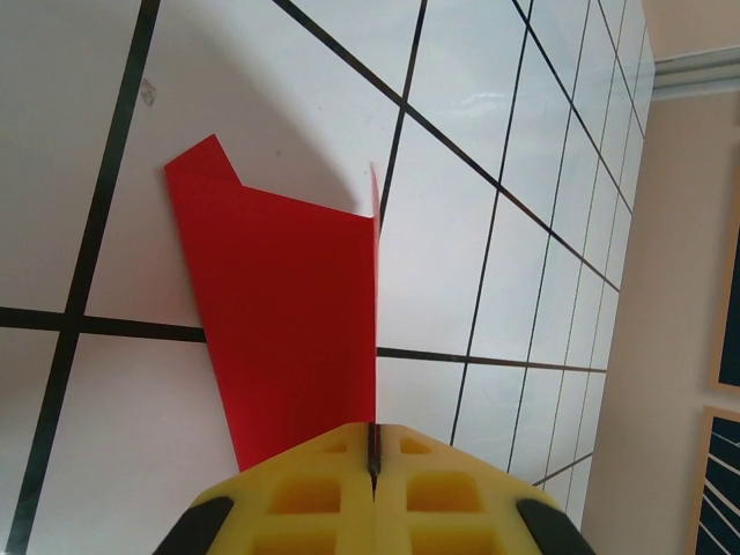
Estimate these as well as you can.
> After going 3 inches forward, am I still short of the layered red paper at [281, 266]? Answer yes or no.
no
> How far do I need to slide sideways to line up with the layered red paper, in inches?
1.1 inches to the left
